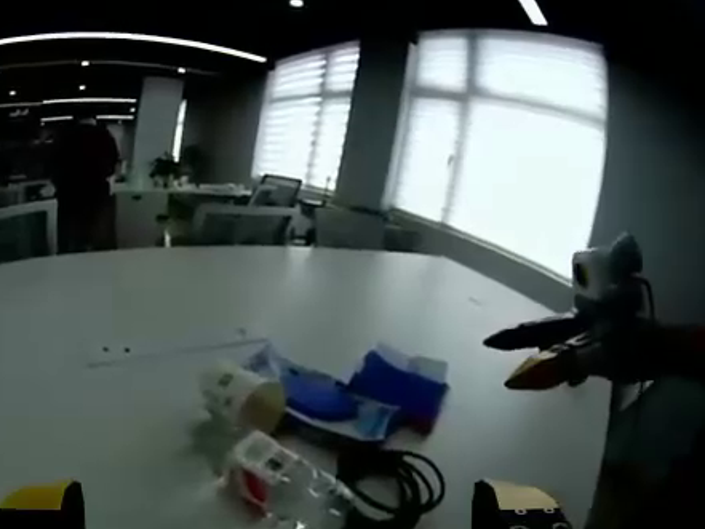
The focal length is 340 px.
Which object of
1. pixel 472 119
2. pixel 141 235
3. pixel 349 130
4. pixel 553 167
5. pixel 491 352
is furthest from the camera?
pixel 349 130

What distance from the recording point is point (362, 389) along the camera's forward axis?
43.4 centimetres

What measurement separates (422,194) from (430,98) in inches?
33.79

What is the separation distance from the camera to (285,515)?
233 mm

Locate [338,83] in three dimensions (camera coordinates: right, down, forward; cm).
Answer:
(-7.9, -198.2, 334.0)

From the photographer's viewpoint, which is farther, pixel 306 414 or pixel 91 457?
pixel 306 414

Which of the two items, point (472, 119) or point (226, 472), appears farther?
point (472, 119)

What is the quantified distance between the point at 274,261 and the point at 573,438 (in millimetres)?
836

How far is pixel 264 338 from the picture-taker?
0.529m

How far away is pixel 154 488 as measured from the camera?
21.8 centimetres

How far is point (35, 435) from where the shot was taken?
0.680ft

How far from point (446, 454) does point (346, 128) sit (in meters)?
3.265

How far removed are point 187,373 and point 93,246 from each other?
2479 mm

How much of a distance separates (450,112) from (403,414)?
2642mm

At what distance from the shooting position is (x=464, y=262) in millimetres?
2405

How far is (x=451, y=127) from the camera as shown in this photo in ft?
8.216

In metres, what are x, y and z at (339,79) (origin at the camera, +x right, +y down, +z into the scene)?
(-0.059, -2.040, 3.328)

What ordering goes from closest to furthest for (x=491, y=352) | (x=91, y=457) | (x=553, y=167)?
1. (x=91, y=457)
2. (x=491, y=352)
3. (x=553, y=167)

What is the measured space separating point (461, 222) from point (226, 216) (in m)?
1.891

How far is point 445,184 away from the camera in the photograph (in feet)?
8.531

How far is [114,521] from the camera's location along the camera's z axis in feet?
0.550

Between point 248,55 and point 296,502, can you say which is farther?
point 248,55

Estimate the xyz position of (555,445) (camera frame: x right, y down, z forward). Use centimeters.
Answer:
(32.7, 25.2, 40.0)
